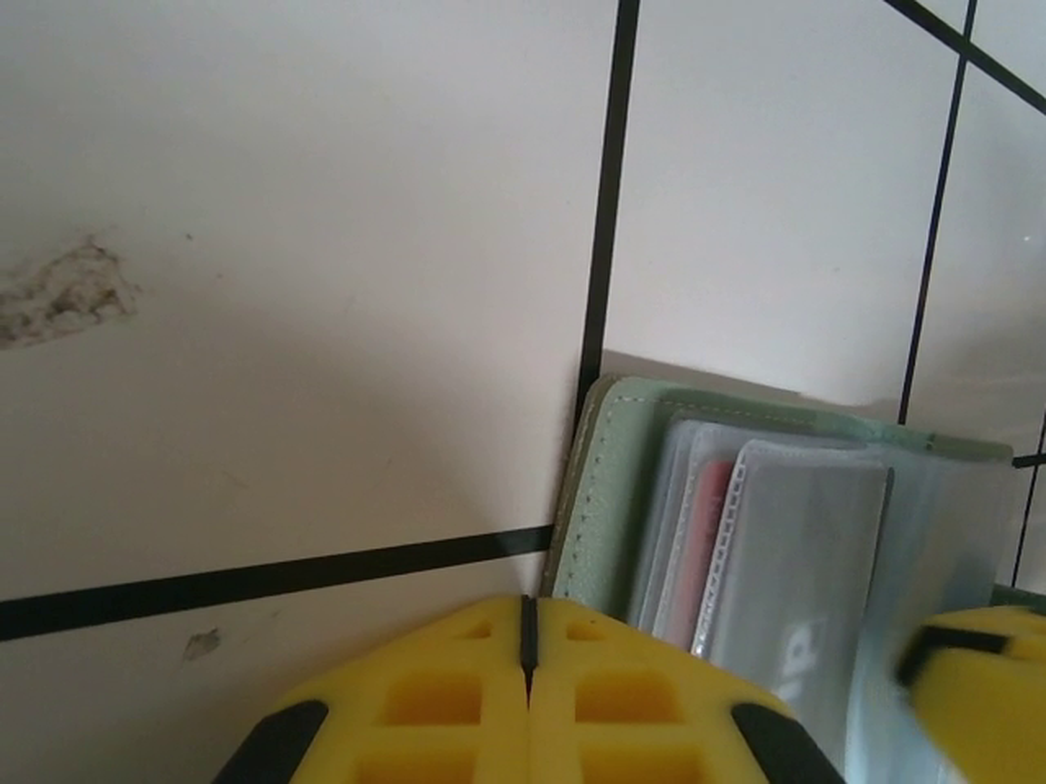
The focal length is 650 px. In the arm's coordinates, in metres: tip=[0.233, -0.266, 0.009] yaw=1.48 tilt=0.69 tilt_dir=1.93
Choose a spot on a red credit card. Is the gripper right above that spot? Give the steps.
Red credit card: at (710, 526)
Going straight down, the gripper lands at: (520, 624)
Gap right in the image: about 0.027 m
Gap up in the image: about 0.012 m
Image right, in the arm's axes = (cos(yaw), sin(yaw)) = (cos(1.48), sin(1.48)) = (0.091, 0.996)
Image up, in the arm's axes = (-sin(yaw), cos(yaw)) = (-0.996, 0.091)
Move = gap right * image right + gap up * image up = 0.027 * (0.091, 0.996) + 0.012 * (-0.996, 0.091) = (-0.009, 0.028) m
Target = tip + move = (0.233, -0.266) + (-0.009, 0.028) = (0.224, -0.238) m
Distance to move = sqrt((-0.009)^2 + 0.028^2) = 0.029 m
Lined up (within 0.02 m)? 0.029 >= 0.02, so no
